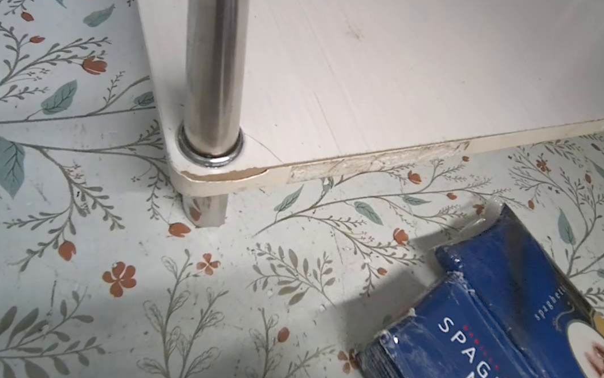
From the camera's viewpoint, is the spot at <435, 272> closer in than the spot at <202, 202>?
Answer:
no
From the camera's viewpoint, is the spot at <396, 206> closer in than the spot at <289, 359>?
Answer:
no
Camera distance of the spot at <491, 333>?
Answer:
201 millimetres
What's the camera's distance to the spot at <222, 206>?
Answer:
215 millimetres
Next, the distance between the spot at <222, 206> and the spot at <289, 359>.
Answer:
85 millimetres
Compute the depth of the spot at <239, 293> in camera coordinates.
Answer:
212 millimetres
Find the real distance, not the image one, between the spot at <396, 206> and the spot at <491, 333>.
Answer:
99 millimetres
